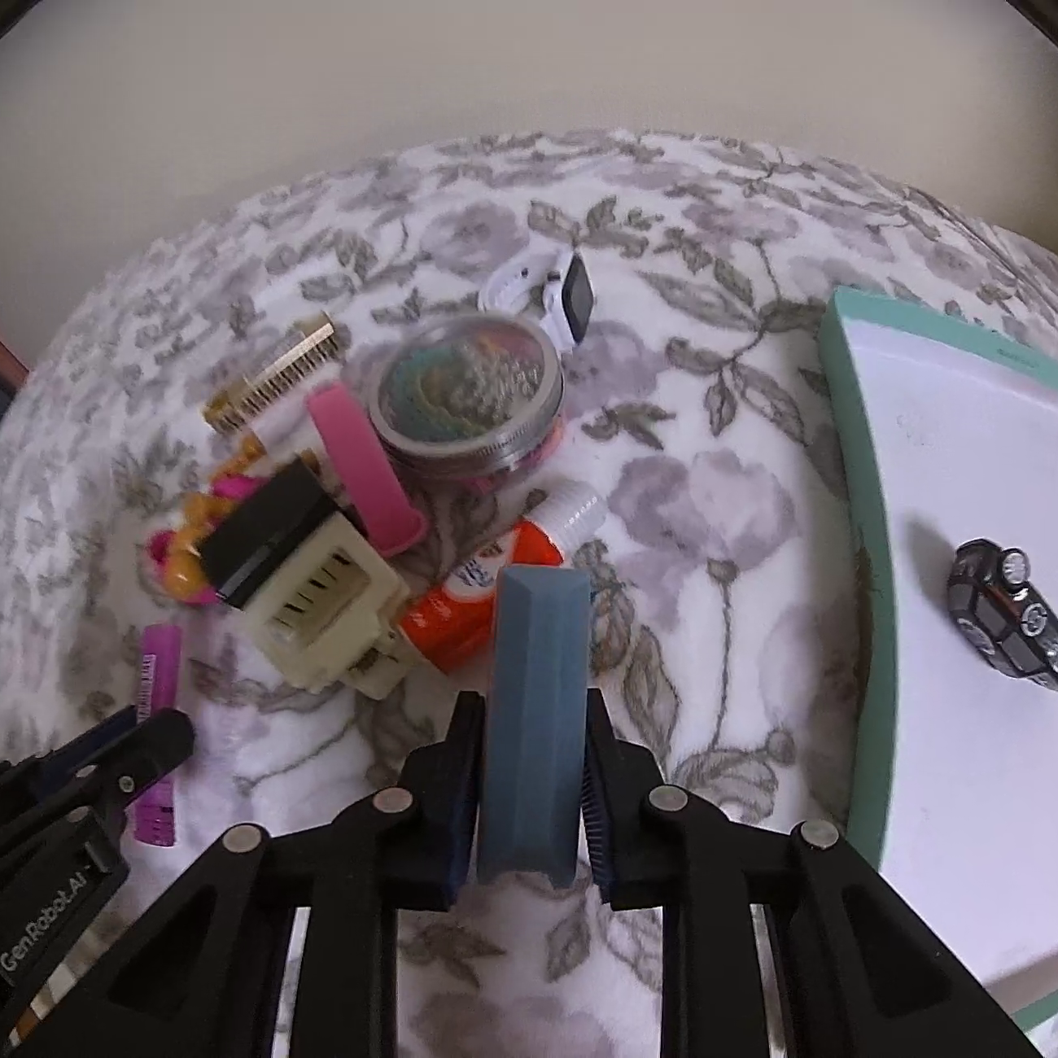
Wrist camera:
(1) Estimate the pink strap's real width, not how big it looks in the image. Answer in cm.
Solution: 1.7 centimeters.
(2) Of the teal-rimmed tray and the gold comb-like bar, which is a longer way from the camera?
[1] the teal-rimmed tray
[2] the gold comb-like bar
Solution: 2
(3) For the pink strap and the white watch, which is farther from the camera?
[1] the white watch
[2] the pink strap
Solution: 1
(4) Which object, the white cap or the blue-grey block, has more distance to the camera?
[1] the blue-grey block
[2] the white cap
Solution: 2
